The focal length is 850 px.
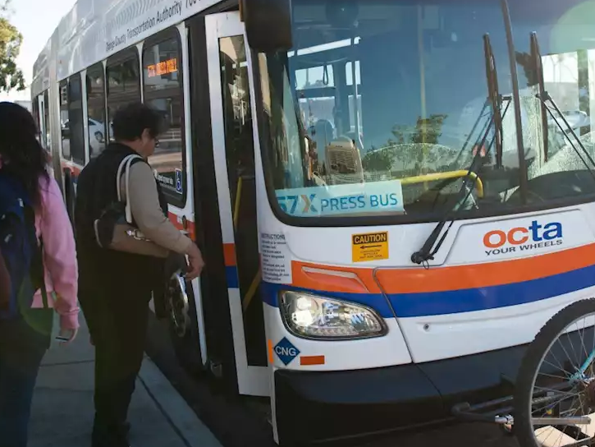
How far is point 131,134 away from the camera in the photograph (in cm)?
430

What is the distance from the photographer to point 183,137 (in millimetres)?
5170

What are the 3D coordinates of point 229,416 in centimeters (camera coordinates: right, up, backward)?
(-43, -123, -553)

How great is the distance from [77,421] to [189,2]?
101 inches

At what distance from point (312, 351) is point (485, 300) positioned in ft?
2.83

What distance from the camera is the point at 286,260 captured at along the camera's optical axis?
403 cm

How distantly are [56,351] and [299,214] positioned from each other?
3455mm

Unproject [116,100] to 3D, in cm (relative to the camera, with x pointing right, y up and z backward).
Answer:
(-153, 104, -725)

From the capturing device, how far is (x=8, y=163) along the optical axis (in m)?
3.60

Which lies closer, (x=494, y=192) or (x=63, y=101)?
(x=494, y=192)

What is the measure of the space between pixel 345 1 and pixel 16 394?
232 centimetres

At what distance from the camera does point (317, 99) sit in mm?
4018

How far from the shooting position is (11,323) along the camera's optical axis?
3621mm

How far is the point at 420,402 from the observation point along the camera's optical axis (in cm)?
387

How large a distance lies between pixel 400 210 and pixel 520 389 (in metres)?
0.98

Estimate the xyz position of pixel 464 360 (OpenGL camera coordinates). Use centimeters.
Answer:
(79, -64, -404)

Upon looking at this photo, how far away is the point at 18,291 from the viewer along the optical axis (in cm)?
361

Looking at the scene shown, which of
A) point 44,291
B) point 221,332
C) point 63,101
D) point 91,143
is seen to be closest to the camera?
point 44,291

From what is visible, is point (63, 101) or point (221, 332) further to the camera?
point (63, 101)

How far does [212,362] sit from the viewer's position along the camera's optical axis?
16.7ft

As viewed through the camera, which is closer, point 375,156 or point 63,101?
point 375,156

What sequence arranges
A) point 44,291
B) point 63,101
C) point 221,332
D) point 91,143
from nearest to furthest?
1. point 44,291
2. point 221,332
3. point 91,143
4. point 63,101

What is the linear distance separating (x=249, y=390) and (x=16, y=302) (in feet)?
4.74
